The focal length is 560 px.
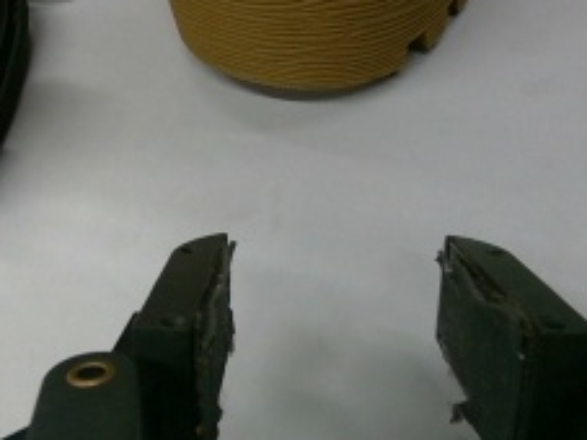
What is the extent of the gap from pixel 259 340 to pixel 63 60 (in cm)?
12.5

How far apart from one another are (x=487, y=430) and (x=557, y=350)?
0.061ft

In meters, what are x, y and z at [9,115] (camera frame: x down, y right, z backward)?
(-0.033, -0.089, -0.176)

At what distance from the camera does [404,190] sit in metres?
0.142

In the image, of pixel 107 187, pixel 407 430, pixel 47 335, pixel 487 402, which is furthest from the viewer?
pixel 107 187

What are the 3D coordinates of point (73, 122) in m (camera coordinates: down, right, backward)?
(-0.030, -0.067, -0.172)

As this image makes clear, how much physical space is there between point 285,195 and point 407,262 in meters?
0.036

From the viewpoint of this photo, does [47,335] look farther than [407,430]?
Yes

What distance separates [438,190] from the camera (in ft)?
0.460

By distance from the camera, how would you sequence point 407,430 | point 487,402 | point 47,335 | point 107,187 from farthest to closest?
point 107,187
point 47,335
point 407,430
point 487,402

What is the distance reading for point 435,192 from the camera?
0.459ft

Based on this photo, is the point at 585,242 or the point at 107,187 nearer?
the point at 585,242

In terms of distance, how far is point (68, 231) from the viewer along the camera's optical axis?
15.0 centimetres

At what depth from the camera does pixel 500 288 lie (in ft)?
0.255

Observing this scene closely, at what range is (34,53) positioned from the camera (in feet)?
0.639

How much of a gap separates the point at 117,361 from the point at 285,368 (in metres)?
0.059

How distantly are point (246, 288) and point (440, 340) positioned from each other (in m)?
0.046

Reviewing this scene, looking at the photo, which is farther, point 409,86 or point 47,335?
point 409,86

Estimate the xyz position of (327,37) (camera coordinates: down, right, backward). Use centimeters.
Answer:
(-4.6, 0.8, -14.3)

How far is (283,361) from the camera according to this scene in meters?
0.122

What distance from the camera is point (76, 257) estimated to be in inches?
5.70

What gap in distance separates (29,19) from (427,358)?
0.605 feet

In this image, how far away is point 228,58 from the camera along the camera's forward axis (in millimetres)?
158
